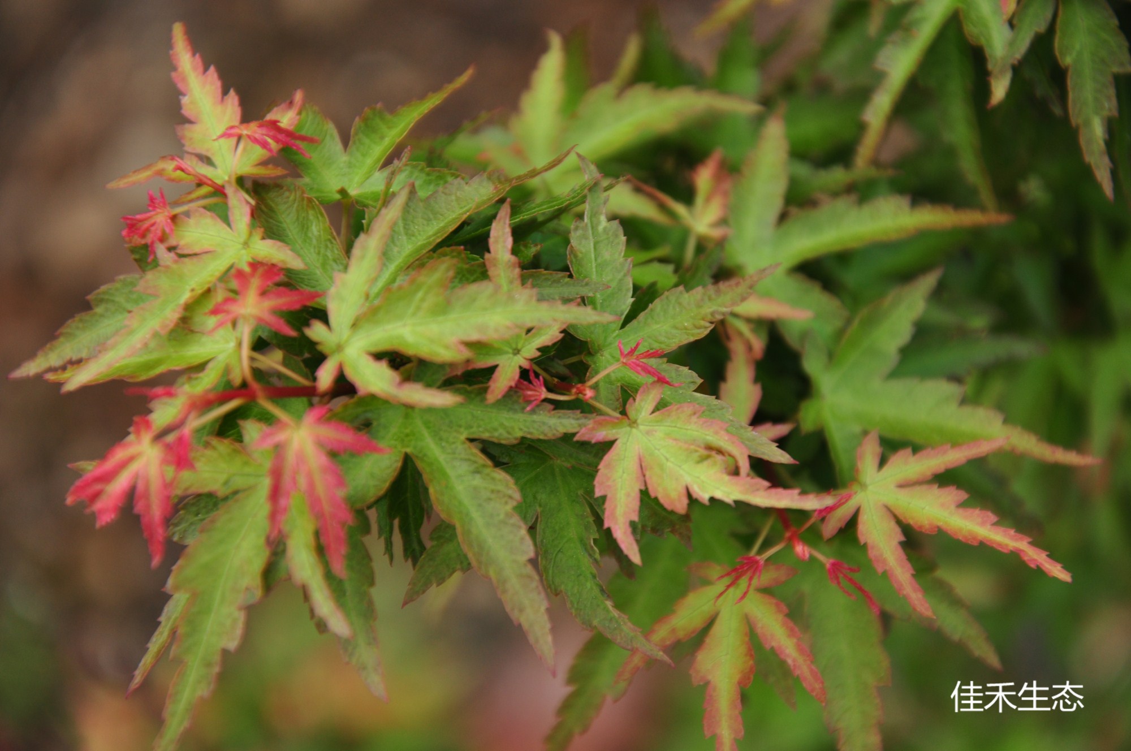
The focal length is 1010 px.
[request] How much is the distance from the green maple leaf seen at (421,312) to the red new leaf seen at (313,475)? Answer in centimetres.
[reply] 2.9 cm.
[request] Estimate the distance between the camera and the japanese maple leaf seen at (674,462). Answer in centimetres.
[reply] 16.1 cm.
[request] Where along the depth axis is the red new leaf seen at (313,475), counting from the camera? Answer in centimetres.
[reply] 14.4 cm.
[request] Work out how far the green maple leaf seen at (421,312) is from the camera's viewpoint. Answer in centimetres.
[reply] 15.4 cm.
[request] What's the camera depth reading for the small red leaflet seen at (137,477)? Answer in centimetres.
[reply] 14.9 cm.
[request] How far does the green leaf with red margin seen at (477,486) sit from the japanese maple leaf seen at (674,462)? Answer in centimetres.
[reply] 3.1 cm.
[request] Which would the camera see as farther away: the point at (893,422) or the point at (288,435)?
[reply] The point at (893,422).
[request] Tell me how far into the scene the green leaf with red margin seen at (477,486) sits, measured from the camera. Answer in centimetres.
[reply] 15.9 cm.
